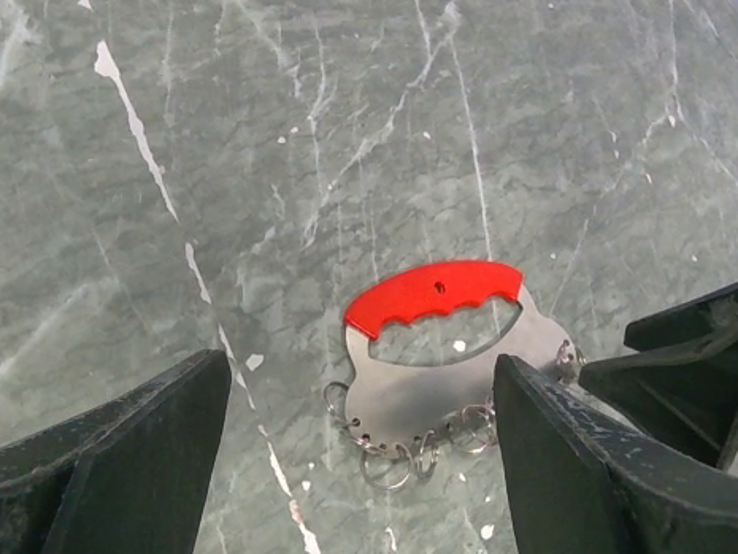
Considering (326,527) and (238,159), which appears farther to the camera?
(238,159)

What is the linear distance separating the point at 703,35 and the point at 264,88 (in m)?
0.444

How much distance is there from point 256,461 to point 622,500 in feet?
0.728

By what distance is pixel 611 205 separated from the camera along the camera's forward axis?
0.426 metres

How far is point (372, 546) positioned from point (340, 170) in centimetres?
19.2

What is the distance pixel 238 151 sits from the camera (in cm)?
32.1

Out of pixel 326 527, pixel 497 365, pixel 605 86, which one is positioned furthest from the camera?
pixel 605 86

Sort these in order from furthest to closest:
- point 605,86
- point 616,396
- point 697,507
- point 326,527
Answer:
point 605,86 → point 616,396 → point 326,527 → point 697,507

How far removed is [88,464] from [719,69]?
629mm

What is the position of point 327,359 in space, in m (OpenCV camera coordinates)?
(-0.020, 0.040, 0.300)

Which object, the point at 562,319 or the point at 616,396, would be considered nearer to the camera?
the point at 616,396

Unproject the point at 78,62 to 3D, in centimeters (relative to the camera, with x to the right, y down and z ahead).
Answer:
(-13.9, -10.3, 30.2)

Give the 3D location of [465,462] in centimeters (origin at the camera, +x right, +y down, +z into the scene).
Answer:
(4.9, 9.4, 31.0)

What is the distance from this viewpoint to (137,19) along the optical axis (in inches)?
12.75

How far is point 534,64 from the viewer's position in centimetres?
44.5

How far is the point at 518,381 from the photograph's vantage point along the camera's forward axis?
12.2 cm

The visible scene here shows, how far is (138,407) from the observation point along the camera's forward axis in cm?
10.4

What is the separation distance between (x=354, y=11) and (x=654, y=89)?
0.869ft

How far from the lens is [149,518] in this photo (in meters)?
0.101

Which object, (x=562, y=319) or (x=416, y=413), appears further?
(x=562, y=319)

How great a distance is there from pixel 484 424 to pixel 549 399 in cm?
22.1

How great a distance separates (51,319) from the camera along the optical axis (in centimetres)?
25.7

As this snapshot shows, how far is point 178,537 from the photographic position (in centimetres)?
11.4
